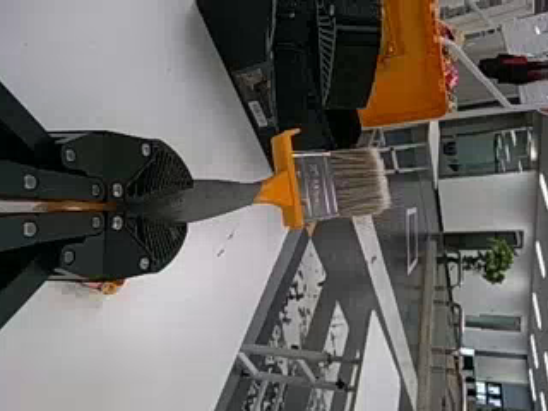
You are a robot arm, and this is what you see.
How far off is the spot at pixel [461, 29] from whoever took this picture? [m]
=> That's 1.52 meters.
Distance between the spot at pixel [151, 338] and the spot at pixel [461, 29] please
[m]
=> Straight line: 1.69 meters.
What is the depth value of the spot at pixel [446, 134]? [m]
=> 8.23 meters from the camera.
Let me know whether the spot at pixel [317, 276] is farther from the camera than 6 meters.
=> no
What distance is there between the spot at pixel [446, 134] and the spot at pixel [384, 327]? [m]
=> That's roughly 5.61 meters.
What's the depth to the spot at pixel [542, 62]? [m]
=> I'd estimate 1.08 meters.
